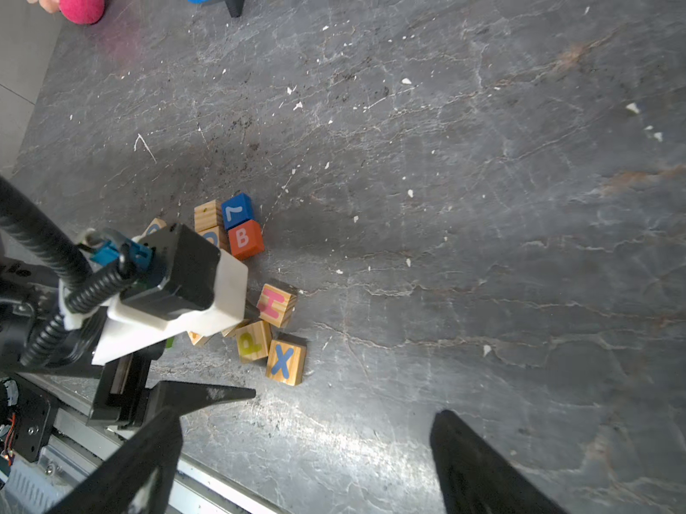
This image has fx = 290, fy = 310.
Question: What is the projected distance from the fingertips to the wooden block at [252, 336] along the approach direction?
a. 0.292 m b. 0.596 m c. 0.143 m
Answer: c

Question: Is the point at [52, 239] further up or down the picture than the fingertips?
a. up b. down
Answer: a

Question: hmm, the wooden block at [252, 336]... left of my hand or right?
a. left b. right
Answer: a

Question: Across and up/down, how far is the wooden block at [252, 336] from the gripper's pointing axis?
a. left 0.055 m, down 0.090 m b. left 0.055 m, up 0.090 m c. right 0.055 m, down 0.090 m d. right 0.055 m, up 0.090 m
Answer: a

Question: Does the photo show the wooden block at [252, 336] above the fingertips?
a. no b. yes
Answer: b

